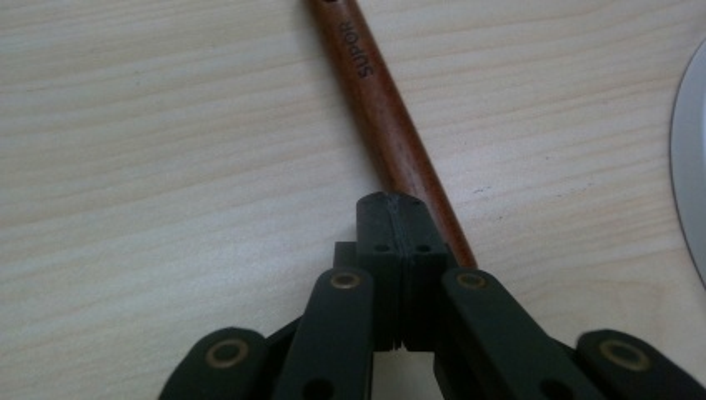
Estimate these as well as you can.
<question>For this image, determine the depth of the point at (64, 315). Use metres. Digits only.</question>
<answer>0.106</answer>
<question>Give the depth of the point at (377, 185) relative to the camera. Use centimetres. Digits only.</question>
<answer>12.2</answer>
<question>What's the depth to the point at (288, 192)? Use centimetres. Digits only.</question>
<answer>11.9</answer>
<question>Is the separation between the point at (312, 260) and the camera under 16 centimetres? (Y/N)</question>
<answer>Y</answer>
